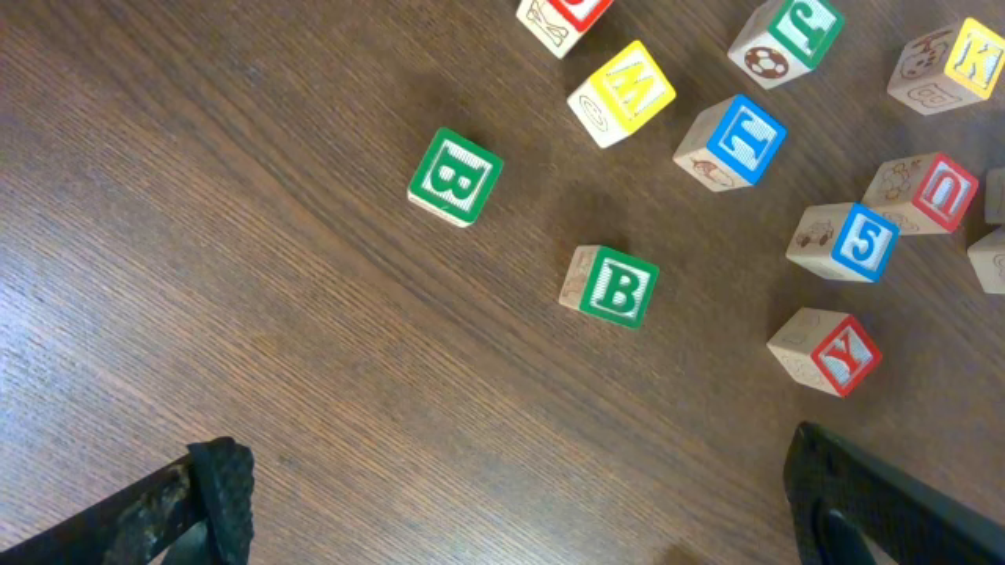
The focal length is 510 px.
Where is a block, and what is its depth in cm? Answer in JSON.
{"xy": [625, 93], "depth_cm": 21.6}
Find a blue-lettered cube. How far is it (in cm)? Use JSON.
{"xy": [842, 244], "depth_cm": 23.8}
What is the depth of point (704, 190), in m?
0.258
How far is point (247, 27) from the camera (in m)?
0.217
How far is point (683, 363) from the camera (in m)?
0.261
